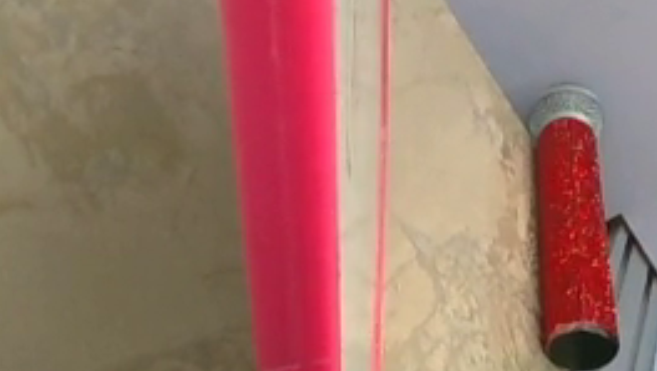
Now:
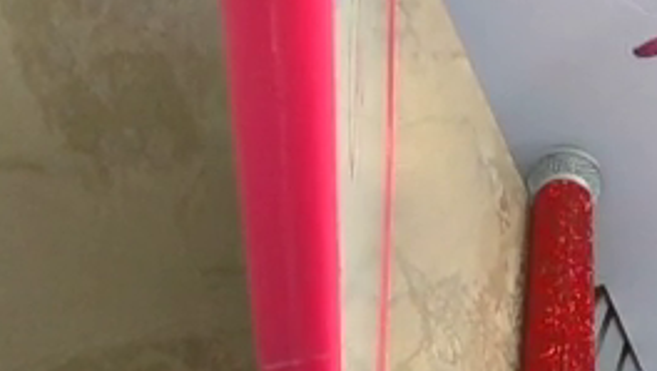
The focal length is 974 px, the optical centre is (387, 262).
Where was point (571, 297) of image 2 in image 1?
[582, 235]
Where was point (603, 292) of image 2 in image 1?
[620, 222]
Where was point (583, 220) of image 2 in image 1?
[588, 155]
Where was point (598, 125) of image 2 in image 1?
[592, 58]
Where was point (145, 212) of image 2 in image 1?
[139, 228]
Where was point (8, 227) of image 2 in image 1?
[7, 267]
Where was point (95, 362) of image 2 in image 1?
out of view
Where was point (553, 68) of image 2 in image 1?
[539, 8]
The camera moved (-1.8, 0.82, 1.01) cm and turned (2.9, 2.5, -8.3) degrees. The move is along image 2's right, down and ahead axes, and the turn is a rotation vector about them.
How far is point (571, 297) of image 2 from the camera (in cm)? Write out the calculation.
Same point in image 1: (582, 235)
Lens distortion: small
Corrected for the turn = (582, 235) rotated by (-2.9, -2.5, 8.3) degrees = (537, 309)
Disparity in x = 537 - 571 = -34 px
Pixels from centre = 537 - 387 = 150 px
Depth = (focal length · move right - pixels from centre · move ahead) / disparity = (974 · (-1.8) - 150 · 1.01) / (-34) = (-1753.2 - 151.5) / (-34) = -1904.7 / (-34) = 56.0 cm
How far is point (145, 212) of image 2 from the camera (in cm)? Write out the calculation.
Same point in image 1: (139, 228)
Lens distortion: small
Corrected for the turn = (139, 228) rotated by (-2.9, -2.5, 8.3) degrees = (98, 238)
Disparity in x = 98 - 145 = -47 px
Pixels from centre = 98 - 387 = -289 px
Depth = (focal length · move right - pixels from centre · move ahead) / disparity = (974 · (-1.8) - (-289) · 1.01) / (-47) = (-1753.2 - (-291.89)) / (-47) = -1461.31 / (-47) = 31.1 cm
